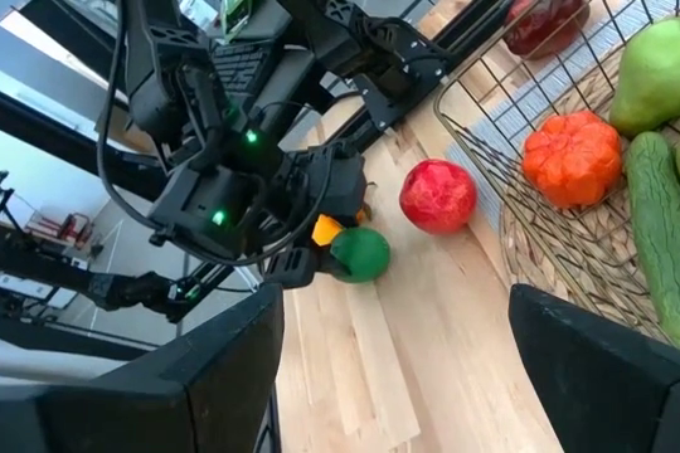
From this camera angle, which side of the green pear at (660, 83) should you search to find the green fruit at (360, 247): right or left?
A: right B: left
B
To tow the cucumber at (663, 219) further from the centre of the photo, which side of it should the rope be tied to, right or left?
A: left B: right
B
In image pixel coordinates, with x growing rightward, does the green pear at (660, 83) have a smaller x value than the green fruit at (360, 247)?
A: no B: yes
A
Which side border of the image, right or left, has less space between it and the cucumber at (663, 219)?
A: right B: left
A
